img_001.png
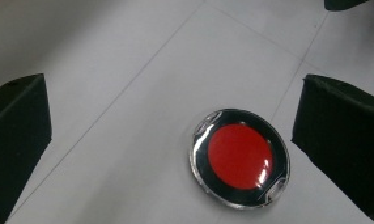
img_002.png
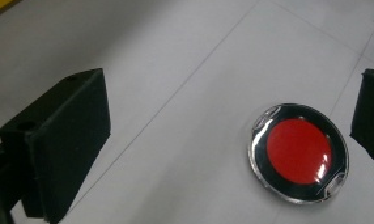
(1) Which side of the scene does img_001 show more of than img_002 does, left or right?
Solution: right
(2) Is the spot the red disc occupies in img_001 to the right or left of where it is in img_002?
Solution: left
